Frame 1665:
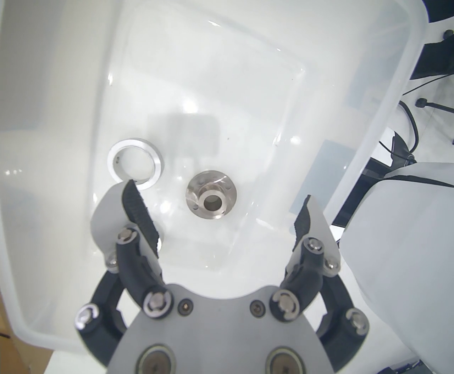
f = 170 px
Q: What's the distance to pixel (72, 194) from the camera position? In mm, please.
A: 173 mm
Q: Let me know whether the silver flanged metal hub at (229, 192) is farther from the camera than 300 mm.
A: no
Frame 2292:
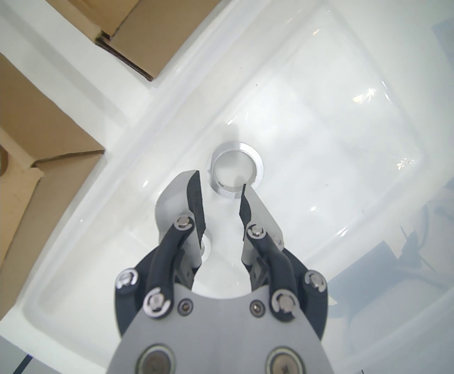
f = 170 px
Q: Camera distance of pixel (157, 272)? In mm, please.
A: 68 mm
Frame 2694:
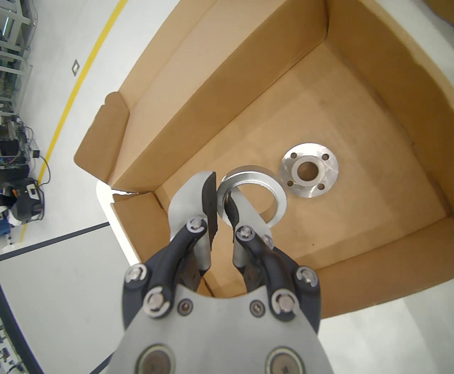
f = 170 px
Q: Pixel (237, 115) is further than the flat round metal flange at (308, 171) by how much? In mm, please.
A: 31 mm
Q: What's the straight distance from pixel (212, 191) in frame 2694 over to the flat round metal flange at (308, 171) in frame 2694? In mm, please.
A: 116 mm
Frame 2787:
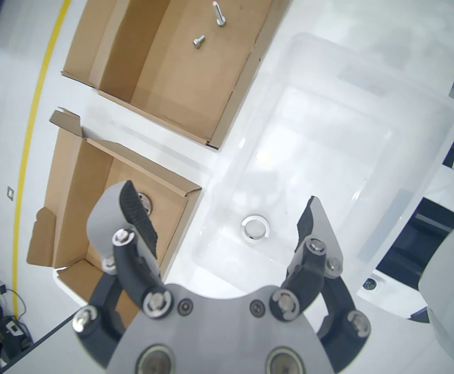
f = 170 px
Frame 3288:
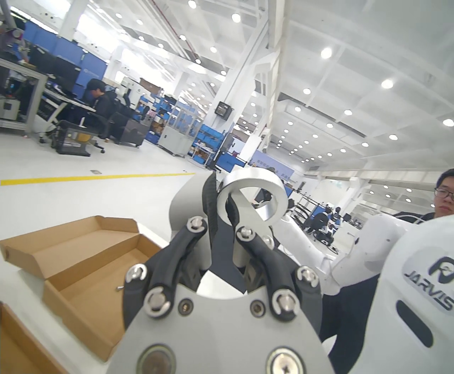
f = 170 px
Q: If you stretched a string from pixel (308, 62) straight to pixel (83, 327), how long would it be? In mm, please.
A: 6243 mm
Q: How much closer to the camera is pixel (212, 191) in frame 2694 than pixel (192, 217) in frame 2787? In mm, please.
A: 210 mm
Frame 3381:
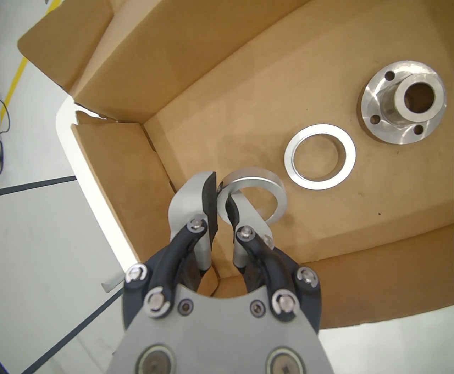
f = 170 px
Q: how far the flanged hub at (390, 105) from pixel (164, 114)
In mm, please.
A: 188 mm
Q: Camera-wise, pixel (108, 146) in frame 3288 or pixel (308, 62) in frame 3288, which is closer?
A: pixel (108, 146) in frame 3288
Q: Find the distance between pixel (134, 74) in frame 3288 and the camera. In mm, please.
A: 6339 mm
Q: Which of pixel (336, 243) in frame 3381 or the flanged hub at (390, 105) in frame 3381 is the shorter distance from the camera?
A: the flanged hub at (390, 105) in frame 3381
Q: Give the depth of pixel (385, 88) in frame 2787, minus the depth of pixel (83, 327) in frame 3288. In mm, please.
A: -91 mm
